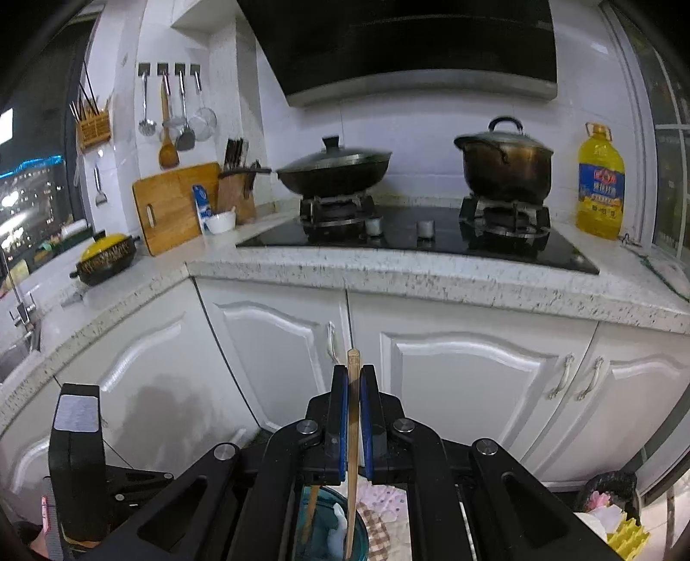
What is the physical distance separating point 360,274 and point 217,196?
0.80 meters

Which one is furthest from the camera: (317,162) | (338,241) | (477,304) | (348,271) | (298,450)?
(317,162)

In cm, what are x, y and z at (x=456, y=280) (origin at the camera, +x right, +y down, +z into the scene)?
(15.0, -3.6, 34.2)

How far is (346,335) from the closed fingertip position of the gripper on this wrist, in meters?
0.38

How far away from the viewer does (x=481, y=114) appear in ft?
1.98

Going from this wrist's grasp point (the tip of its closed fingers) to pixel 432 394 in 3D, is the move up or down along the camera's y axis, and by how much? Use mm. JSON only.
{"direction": "down", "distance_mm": 140}

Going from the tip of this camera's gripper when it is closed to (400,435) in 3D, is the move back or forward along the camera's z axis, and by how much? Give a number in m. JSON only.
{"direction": "back", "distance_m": 0.055}

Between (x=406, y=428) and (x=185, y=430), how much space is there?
32.48 inches

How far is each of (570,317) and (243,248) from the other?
664 mm

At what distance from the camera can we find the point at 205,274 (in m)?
0.57

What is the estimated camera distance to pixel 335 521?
0.686 ft

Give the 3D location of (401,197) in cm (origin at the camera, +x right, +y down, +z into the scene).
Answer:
(18.8, -38.1, 86.6)

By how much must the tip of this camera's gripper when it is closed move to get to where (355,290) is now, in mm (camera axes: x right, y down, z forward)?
(11, -62, 291)

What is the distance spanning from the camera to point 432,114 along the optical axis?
67.1 cm

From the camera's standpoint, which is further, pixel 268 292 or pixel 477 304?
pixel 268 292

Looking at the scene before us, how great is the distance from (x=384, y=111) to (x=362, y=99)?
9.8 cm

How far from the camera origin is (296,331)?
1.829 ft

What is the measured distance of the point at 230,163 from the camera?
0.79 metres

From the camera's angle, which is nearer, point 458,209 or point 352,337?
point 352,337

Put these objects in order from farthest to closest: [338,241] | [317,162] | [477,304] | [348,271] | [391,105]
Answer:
[391,105], [317,162], [338,241], [348,271], [477,304]

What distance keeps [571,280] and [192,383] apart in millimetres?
911

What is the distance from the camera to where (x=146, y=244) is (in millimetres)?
697

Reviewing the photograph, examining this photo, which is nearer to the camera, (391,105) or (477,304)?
(477,304)

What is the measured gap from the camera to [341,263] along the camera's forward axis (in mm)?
417

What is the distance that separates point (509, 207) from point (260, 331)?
639 millimetres

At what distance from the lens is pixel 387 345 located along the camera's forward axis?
1.584ft

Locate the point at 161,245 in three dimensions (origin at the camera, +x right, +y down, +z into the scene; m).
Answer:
(-0.647, -0.211, 0.741)
